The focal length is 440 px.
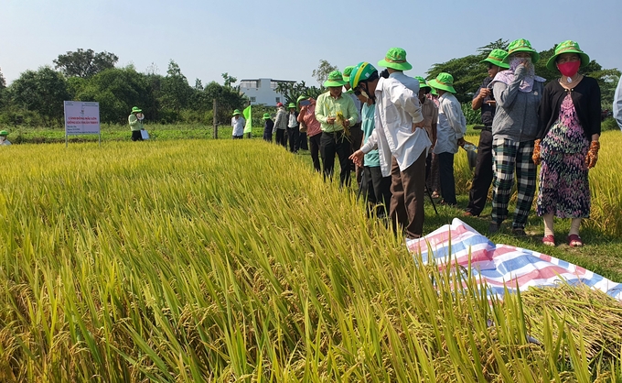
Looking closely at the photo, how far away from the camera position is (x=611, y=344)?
1104 millimetres

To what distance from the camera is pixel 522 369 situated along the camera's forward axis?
83 cm

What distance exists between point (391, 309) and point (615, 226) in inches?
123

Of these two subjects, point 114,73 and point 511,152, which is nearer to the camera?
point 511,152

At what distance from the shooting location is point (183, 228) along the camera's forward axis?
212 centimetres

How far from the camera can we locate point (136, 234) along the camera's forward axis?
2.01 m

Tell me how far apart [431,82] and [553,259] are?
3266mm

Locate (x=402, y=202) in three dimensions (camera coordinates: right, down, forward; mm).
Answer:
(667, 83, 3195)

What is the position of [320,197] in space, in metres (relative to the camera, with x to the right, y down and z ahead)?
(0.06, 0.04, 2.78)

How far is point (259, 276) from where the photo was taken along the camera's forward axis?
1.59m

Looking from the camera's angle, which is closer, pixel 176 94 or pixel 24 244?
pixel 24 244

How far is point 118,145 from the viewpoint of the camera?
34.1ft

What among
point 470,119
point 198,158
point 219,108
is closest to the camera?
point 198,158

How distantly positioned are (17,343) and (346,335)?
931 millimetres

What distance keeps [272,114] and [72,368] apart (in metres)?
35.0

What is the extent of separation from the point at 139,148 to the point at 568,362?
28.3 ft

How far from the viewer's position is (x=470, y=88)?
38531 millimetres

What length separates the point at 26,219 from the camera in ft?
8.48

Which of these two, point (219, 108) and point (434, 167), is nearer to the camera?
point (434, 167)

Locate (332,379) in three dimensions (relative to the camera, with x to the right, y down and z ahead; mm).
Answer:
(46, 405, 949)

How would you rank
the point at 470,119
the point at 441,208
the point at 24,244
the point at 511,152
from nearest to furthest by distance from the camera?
the point at 24,244 < the point at 511,152 < the point at 441,208 < the point at 470,119

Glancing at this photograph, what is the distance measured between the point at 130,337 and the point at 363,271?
0.72m

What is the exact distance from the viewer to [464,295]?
1.21 meters
